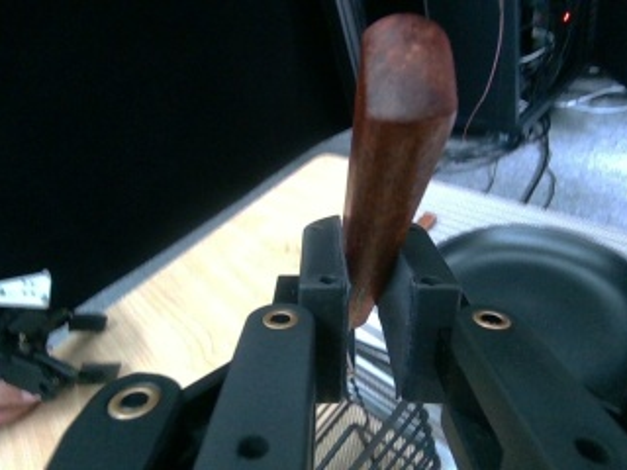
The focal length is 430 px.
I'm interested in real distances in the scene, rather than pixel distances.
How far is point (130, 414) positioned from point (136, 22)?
3.919ft

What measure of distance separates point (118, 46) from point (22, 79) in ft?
0.736

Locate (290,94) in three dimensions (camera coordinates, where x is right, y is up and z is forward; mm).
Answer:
(-74, 462, 1402)

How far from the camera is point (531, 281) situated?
38.9cm

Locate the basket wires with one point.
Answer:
(385,441)

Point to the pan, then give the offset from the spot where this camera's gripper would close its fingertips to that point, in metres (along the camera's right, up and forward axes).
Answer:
[557,294], offset (0.205, -0.046, 0.259)

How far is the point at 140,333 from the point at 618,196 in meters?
1.371

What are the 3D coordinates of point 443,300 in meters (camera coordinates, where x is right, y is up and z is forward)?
(0.023, -0.012, 0.075)

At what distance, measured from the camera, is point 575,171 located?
139.8cm

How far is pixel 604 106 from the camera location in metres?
1.636

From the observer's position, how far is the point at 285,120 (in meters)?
1.420

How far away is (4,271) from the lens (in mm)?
1041

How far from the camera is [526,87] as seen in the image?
1691 millimetres

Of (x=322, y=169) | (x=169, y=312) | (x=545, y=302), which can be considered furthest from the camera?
(x=322, y=169)

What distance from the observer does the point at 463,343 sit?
0.068 meters

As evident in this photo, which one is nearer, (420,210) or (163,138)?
(420,210)

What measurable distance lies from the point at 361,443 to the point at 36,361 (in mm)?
321

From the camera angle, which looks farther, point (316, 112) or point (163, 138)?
point (316, 112)

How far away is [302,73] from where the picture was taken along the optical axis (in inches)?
55.24

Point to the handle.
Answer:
[398,118]
